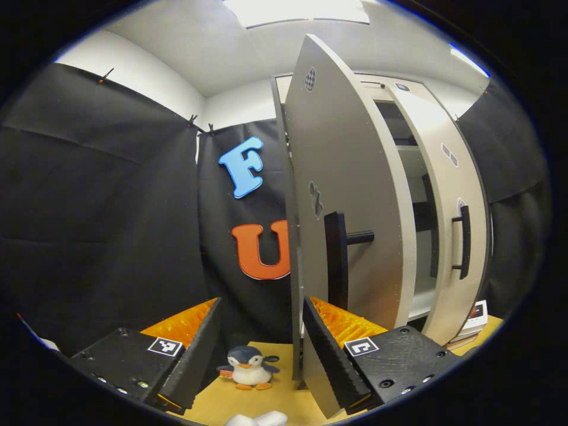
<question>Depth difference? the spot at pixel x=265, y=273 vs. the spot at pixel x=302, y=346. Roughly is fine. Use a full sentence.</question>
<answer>Seen from the camera, the spot at pixel x=265, y=273 lies further off than the spot at pixel x=302, y=346 by about 59 centimetres.</answer>
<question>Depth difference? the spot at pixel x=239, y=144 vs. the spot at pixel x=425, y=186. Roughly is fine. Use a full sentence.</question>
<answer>Seen from the camera, the spot at pixel x=239, y=144 lies further off than the spot at pixel x=425, y=186 by about 52 centimetres.</answer>
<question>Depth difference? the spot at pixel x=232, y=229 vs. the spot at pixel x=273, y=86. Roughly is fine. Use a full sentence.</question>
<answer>Seen from the camera, the spot at pixel x=232, y=229 lies further off than the spot at pixel x=273, y=86 by about 59 centimetres.</answer>
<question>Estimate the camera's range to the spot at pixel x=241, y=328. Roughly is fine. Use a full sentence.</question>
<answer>The range from the camera to the spot at pixel x=241, y=328 is 91 centimetres.</answer>
